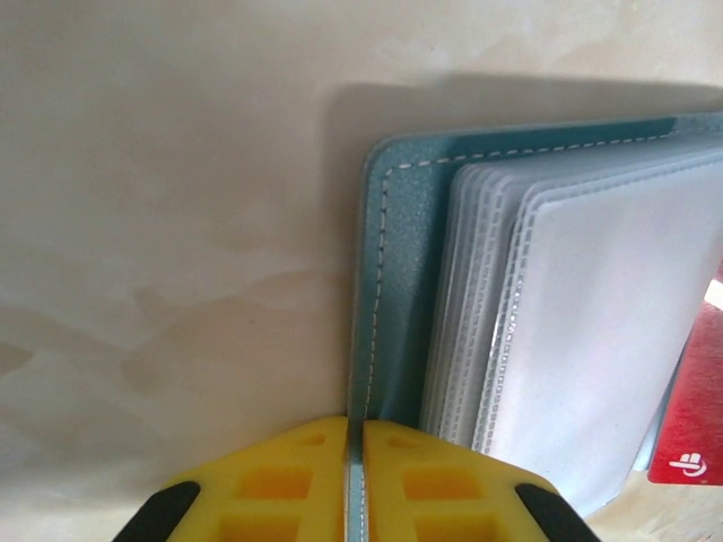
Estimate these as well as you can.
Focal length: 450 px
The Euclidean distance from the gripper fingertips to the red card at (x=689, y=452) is 9.4 cm.
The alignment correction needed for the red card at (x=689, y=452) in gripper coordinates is 8.9 cm right and 2.3 cm down.
